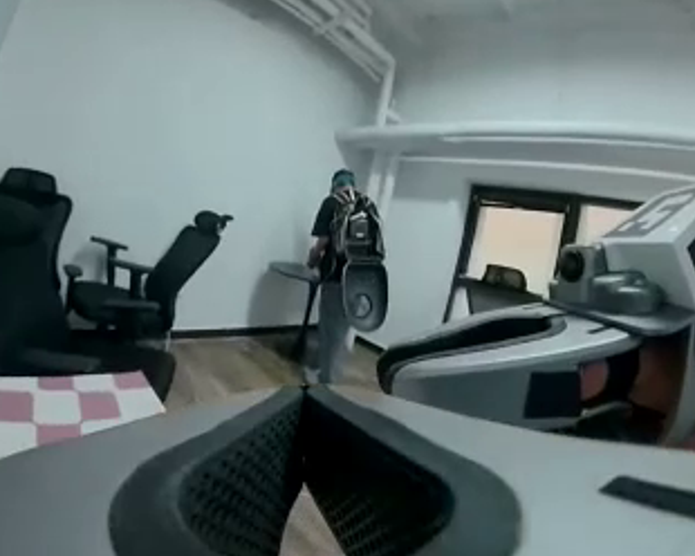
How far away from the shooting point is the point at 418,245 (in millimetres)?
3108

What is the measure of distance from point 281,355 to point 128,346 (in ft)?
5.442

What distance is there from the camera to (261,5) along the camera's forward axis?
6.774 ft

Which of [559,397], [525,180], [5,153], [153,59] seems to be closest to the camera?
[559,397]

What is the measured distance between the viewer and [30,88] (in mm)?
1163

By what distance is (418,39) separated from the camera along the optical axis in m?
2.738

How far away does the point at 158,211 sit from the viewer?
2.006m

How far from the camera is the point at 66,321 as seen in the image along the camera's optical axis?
112.2 centimetres

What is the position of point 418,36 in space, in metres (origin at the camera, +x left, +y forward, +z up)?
(-0.755, 2.737, 2.276)

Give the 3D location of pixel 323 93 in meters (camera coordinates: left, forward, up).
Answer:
(0.182, 2.780, 1.689)

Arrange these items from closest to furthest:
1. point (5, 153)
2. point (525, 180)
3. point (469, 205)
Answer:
1. point (5, 153)
2. point (525, 180)
3. point (469, 205)

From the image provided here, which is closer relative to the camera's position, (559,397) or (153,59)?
(559,397)

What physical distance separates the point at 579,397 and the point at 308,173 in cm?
298.4

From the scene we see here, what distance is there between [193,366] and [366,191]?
2.243m

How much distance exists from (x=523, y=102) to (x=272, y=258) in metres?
2.439

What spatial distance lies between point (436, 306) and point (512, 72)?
207.4 centimetres

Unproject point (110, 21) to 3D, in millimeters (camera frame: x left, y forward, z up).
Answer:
(1411, 1356, 1534)

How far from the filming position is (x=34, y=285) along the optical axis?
3.166 feet

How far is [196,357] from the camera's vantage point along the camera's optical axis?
231.6 cm

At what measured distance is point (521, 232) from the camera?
109.65 inches

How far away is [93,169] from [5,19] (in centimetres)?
98.7

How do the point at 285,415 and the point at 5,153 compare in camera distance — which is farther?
the point at 5,153
